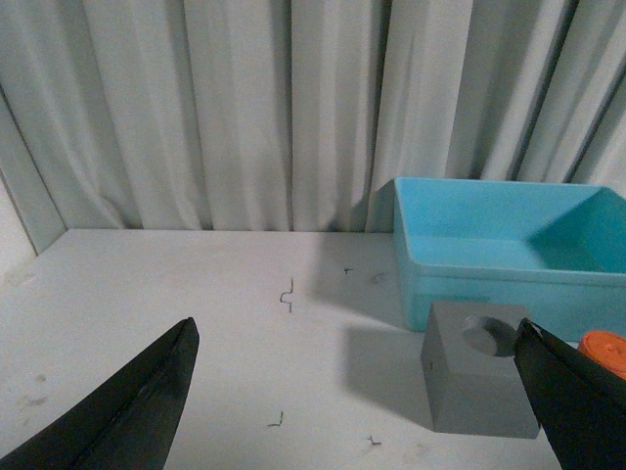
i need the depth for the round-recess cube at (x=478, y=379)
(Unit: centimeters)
31.2 centimeters

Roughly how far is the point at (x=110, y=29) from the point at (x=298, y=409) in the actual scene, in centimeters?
50.4 centimeters

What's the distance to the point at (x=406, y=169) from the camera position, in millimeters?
589 millimeters

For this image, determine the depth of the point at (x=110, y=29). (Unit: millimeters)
486 millimeters

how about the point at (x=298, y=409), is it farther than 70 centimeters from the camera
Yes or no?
no

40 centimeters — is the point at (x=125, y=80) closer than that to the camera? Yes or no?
no

